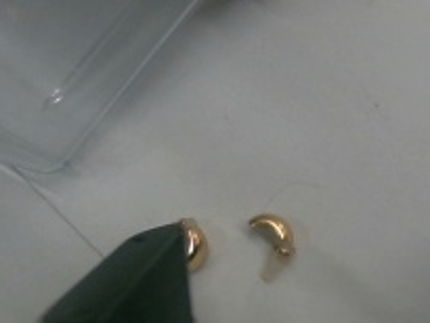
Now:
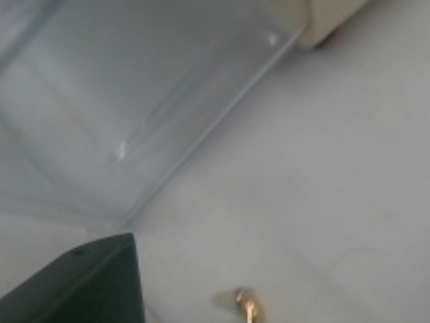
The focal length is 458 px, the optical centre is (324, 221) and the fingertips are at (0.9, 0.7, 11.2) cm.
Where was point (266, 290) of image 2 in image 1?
[209, 220]
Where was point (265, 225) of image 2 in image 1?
[205, 161]
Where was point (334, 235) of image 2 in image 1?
[273, 167]
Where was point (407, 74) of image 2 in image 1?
[335, 14]
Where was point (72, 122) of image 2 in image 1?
[1, 72]
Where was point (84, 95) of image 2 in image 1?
[13, 45]
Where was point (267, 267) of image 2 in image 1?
[209, 200]
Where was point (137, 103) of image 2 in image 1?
[67, 48]
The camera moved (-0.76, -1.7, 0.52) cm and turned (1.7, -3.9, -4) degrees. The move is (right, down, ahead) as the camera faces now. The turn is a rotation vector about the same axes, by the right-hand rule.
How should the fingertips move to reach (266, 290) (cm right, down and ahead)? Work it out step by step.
Same point in image 1: (209, 220)
Lens distortion: small
Without the rotation = (209, 220) rotated by (-1.7, 3.9, 4) degrees = (241, 227)
Shift in y = 227 - 290 = -63 px
Pixels from centre = 227 - 221 = 6 px
Depth = (focal length · move down - pixels from centre · move ahead) / shift = (458 · (-1.7) - 6 · 0.52) / (-63) = (-778.6 - 3.12) / (-63) = -781.72 / (-63) = 12.4 cm
Right of the camera = (x - centre x) · depth / focal length = (266 - 324) · 12.4 / 458 = -1.6 cm
Down from the camera = (y - centre y) · depth / focal length = (290 - 221) · 12.4 / 458 = 1.9 cm
From the fingertips = (right, down, depth) - fingertips = (-1.6, 1.9, 12.4) - (0.9, 0.7, 11.2) = (-2.5, 1.2, 1.2) cm
Between the fingers? maybe
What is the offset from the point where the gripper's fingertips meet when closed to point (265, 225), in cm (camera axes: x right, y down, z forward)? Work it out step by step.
Same point in image 1: (205, 161)
Lens distortion: small
Without the rotation = (205, 161) rotated by (-1.7, 3.9, 4) degrees = (242, 169)
Shift in y = 169 - 225 = -56 px
Pixels from centre = 169 - 221 = -52 px
Depth = (focal length · move down - pixels from centre · move ahead) / shift = (458 · (-1.7) - (-52) · 0.52) / (-56) = (-778.6 - (-27.04)) / (-56) = -751.56 / (-56) = 13.4 cm
Right of the camera = (x - centre x) · depth / focal length = (265 - 324) · 13.4 / 458 = -1.7 cm
Down from the camera = (y - centre y) · depth / focal length = (225 - 221) · 13.4 / 458 = 0.1 cm
From the fingertips = (right, down, depth) - fingertips = (-1.7, 0.1, 13.4) - (0.9, 0.7, 11.2) = (-2.6, -0.6, 2.2) cm
Between the fingers? no
